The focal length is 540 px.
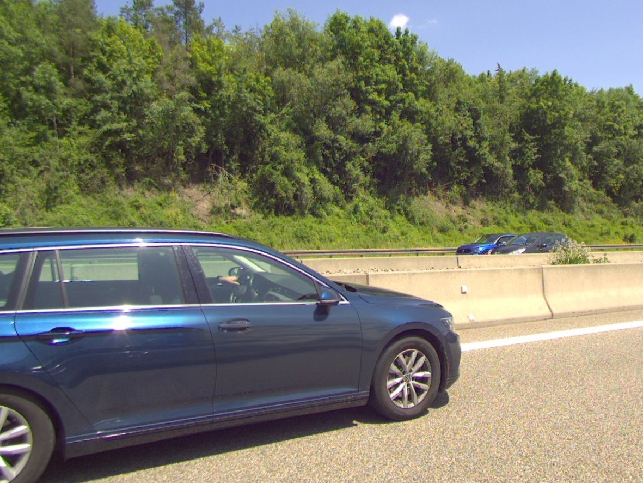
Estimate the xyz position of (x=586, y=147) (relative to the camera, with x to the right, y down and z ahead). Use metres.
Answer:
(28.83, -9.80, 56.81)

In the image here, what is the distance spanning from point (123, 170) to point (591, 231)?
40.6 meters

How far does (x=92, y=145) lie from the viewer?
111 feet

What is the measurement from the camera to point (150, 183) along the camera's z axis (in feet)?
113

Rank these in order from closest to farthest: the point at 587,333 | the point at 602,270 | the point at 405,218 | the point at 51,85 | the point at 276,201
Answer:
the point at 587,333
the point at 602,270
the point at 51,85
the point at 276,201
the point at 405,218

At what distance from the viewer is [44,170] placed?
3067 cm

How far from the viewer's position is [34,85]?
108 feet

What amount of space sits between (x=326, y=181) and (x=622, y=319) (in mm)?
30801

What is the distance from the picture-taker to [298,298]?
3.81 m

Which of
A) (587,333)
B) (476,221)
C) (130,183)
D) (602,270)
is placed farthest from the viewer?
(476,221)

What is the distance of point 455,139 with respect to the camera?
4690cm

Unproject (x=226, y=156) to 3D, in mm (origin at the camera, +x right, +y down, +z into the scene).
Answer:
(-7165, -6215, 40751)

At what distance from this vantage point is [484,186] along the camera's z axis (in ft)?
163

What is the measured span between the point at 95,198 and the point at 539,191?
39.8 meters

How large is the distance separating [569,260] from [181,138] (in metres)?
30.0

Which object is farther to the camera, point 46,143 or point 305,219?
point 305,219

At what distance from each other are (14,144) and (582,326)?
31.1 metres

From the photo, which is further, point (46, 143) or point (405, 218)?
point (405, 218)

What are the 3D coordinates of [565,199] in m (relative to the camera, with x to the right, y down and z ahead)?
(24.50, -4.07, 52.67)

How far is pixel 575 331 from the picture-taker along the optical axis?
7438 millimetres

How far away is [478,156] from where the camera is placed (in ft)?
158

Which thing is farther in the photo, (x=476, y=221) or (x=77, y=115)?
(x=476, y=221)

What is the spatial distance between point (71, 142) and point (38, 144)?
1762mm
